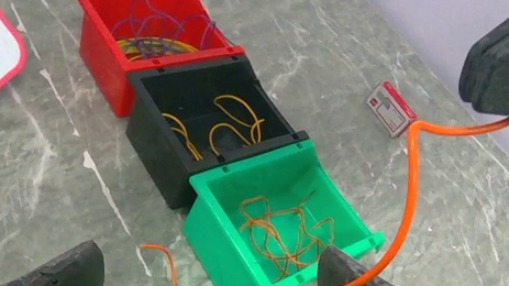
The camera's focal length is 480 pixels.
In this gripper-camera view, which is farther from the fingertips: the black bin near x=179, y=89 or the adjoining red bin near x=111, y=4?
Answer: adjoining red bin
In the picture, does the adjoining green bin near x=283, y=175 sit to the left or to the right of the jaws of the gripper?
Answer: right
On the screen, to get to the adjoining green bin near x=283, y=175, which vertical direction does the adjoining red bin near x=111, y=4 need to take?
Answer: down
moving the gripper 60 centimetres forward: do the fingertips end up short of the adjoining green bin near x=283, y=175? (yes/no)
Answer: No.
